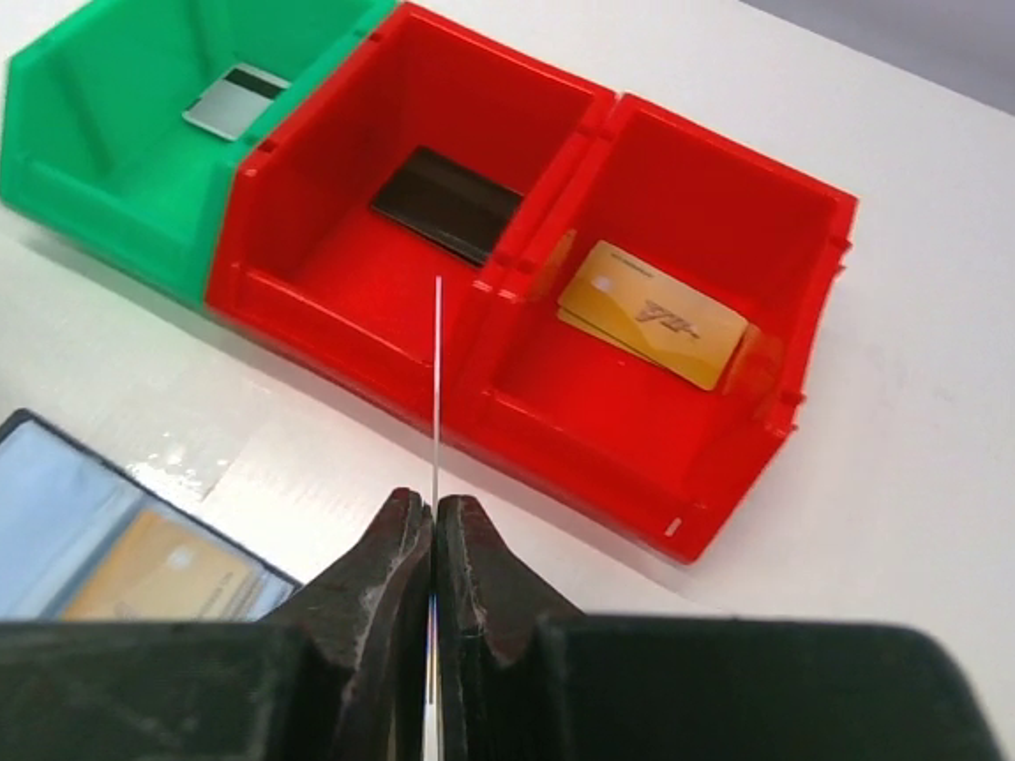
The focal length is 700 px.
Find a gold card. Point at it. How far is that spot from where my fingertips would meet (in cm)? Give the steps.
Where the fingertips would meet: pixel (434, 505), depth ≈ 14.9 cm
Gold card: pixel (616, 299), depth ≈ 36.1 cm
Ahead = object depth − fingertip depth = 36.1 − 14.9 = 21.2 cm
Right of the fingertips ≈ 9.2 cm
Down from the fingertips ≈ -8.1 cm
Distance = √(ahead² + right² + down²) = √(21.2² + 9.2² + (-8.1)²) = 24.5 cm
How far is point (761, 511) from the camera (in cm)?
32.3
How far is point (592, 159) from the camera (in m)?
0.302
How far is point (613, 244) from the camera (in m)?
0.377
